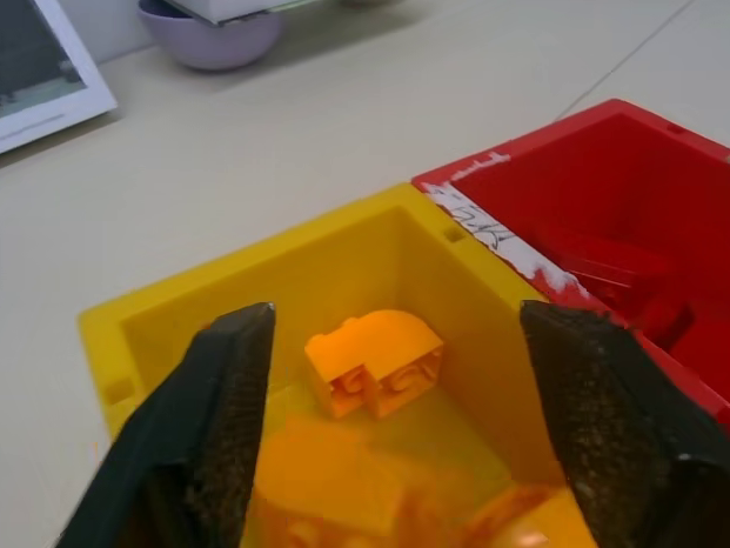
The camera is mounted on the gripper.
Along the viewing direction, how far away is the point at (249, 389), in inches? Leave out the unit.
3.2
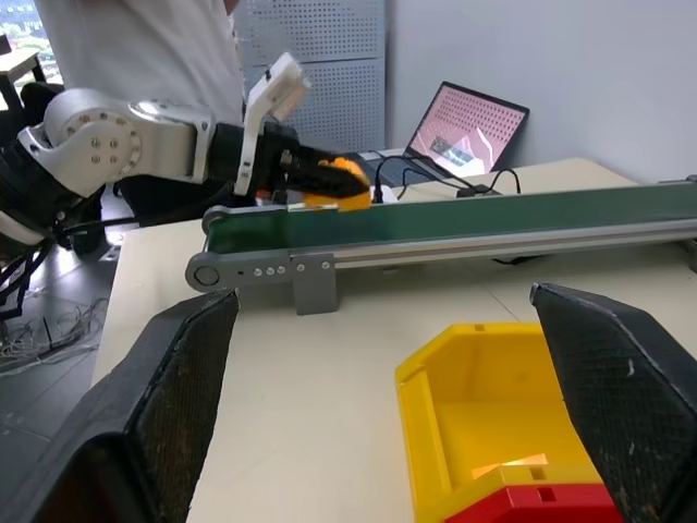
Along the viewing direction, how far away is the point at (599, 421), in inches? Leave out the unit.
3.0
